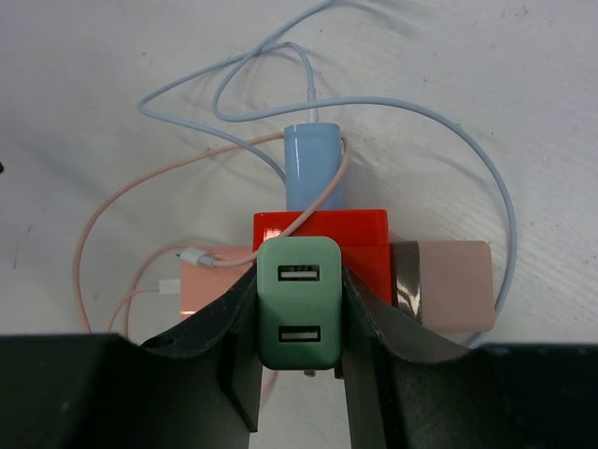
What's the range from the camera to point x=156, y=287 (centimetres)?
Answer:
Roughly 25.7 centimetres.
Distance between point x=552, y=30 and point x=252, y=403 please
[centimetres]
Answer:
Roughly 22.6 centimetres.
Which one is more in the foreground, point x=552, y=30 or point x=252, y=403?
Answer:
Point x=252, y=403.
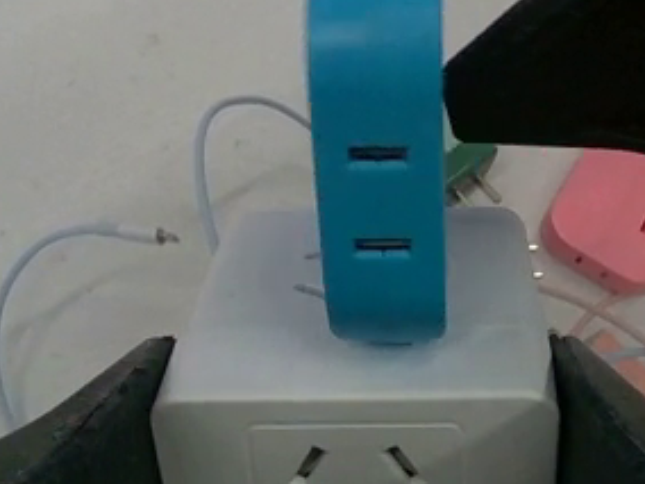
What's the range from the camera to point x=55, y=7 (centimetres)?
Answer:
Roughly 42.5 centimetres.
Distance between point x=289, y=380 and point x=196, y=419 please
[centimetres]
Answer:
Roughly 1.4 centimetres.
Which one is more in the foreground, point x=596, y=35 or point x=98, y=192?
Answer:
Point x=596, y=35.
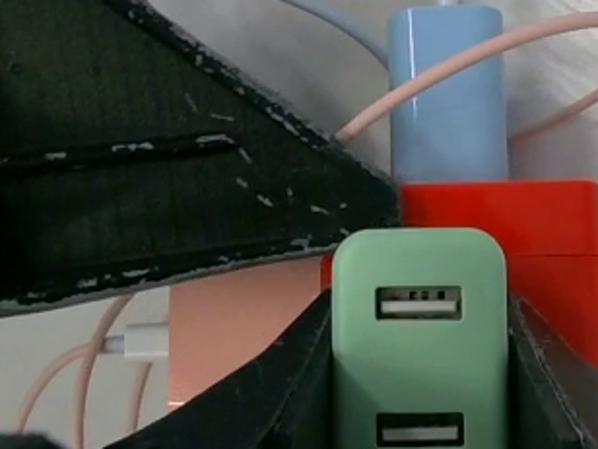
What's the range from the camera to point x=301, y=327 (centimetres)?
Answer:
Roughly 11.8 centimetres.
Distance between point x=548, y=55 and point x=263, y=313 please
[centimetres]
Answer:
Roughly 10.9 centimetres.
Which one is more in the foreground, point x=420, y=105 or point x=276, y=72?
Answer:
Point x=420, y=105.
